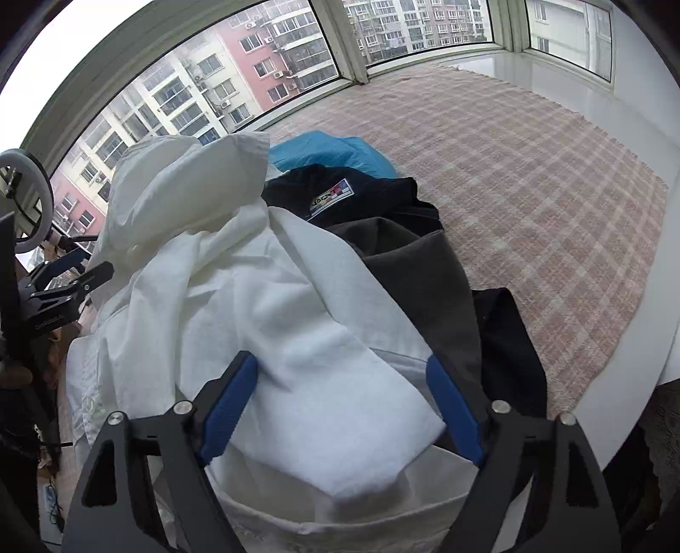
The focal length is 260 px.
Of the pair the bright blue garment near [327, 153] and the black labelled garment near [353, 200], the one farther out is the bright blue garment.
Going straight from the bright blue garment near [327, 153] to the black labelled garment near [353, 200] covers 90mm.
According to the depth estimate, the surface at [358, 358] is 112mm from the camera.
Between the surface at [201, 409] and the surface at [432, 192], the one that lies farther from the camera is the surface at [432, 192].
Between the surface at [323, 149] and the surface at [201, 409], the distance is 278mm.
